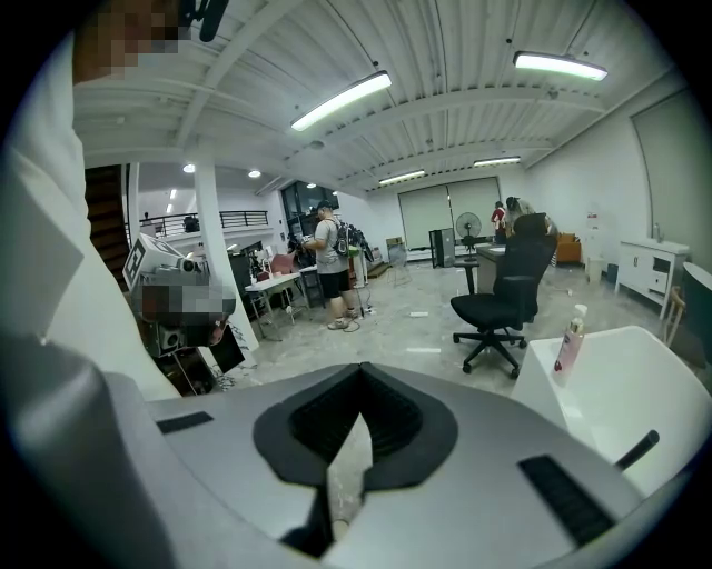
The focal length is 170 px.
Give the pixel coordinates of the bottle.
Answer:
(573, 340)

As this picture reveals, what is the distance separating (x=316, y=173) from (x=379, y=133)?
1728mm

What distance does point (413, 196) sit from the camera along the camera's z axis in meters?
5.194

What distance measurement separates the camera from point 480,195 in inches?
170.65

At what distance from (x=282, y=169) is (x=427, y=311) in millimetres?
3487

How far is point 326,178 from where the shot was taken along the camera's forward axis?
12.407 feet

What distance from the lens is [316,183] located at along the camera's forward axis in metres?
3.673

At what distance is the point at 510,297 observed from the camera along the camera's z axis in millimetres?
1050

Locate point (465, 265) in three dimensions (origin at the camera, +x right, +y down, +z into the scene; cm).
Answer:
(89.1, -15.9, 128.1)

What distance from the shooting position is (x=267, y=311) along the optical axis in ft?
8.676

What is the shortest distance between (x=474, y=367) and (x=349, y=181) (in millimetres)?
4743

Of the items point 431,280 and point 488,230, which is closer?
point 431,280

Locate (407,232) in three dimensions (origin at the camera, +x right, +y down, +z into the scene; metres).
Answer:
(1.673, -1.788, 5.624)

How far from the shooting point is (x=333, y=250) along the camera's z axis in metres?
1.886

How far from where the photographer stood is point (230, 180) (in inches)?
193.65

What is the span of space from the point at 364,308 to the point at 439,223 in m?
4.293

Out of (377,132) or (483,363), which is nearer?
(483,363)

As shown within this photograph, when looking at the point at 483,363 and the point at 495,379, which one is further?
the point at 483,363
